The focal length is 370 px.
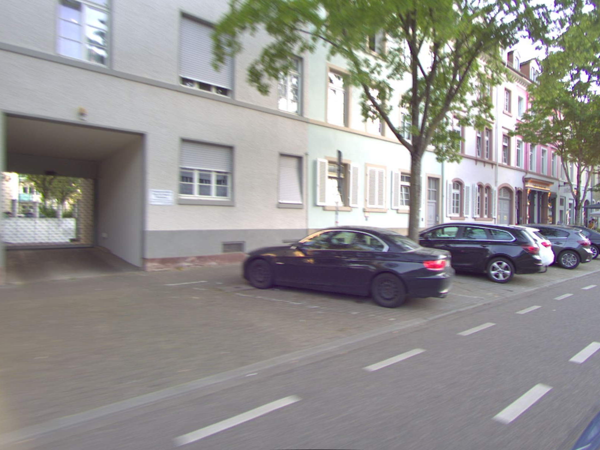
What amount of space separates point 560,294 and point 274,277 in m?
6.20

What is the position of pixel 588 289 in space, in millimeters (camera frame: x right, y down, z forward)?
(6791, 1454, 8453)

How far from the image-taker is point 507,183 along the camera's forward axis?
2279cm

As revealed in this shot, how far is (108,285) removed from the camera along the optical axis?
795 cm

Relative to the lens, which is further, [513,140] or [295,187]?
[513,140]

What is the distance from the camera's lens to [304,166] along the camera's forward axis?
1277 cm

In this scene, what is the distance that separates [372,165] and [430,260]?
9056 millimetres

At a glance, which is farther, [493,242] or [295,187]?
[295,187]

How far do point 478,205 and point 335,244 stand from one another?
14.9m

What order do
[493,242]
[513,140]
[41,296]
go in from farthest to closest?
[513,140]
[493,242]
[41,296]

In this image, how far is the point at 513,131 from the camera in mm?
20241

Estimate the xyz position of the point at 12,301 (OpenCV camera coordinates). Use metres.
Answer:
(-4.81, 1.23, 6.51)

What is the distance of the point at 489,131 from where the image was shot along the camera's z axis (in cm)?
2167

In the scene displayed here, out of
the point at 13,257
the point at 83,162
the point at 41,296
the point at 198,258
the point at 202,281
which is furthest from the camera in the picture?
the point at 83,162

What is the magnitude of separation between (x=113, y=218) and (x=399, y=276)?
1026 centimetres

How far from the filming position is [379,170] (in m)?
15.1

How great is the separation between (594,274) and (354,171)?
844cm

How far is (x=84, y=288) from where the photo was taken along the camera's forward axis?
7578 mm

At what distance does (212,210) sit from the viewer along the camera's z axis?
10796 millimetres

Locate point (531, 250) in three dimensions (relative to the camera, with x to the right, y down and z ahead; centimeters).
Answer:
(583, 61, 910)

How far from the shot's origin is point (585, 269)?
39.3ft

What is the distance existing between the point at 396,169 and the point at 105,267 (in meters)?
11.4

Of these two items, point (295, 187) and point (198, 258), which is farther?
point (295, 187)
